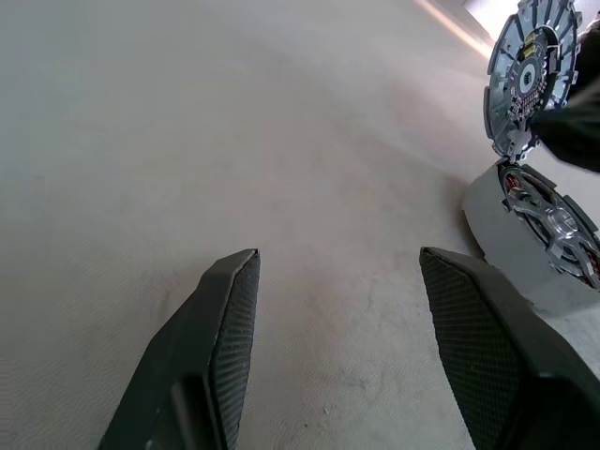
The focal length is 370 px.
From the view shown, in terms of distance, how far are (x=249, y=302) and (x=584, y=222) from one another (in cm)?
18.6

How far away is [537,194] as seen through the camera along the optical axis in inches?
7.34

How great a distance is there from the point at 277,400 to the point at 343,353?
27 mm

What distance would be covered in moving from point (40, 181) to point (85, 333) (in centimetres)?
4.9

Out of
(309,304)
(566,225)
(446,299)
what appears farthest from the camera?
(566,225)

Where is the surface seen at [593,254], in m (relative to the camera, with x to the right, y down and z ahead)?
(0.137, 0.013, 0.170)

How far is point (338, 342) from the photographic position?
0.382 ft

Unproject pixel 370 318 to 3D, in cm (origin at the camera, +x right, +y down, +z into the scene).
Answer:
(2.4, 3.2, 12.8)

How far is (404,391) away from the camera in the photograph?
0.381 feet

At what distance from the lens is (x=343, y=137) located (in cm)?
19.1

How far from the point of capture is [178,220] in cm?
11.9

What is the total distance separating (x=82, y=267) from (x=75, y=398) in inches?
1.32

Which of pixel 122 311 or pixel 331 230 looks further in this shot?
pixel 331 230

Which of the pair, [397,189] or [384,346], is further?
[397,189]

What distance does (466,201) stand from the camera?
0.621ft

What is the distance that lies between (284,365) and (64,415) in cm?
5.3

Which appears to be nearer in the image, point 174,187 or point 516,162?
point 174,187

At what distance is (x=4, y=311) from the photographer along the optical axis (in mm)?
85

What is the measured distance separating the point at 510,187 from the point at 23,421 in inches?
7.90

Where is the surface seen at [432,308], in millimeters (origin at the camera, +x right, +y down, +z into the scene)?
(34, 21, 95)

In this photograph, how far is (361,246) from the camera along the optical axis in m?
0.15

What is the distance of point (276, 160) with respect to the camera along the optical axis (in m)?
0.16

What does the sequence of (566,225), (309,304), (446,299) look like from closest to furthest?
(446,299) < (309,304) < (566,225)
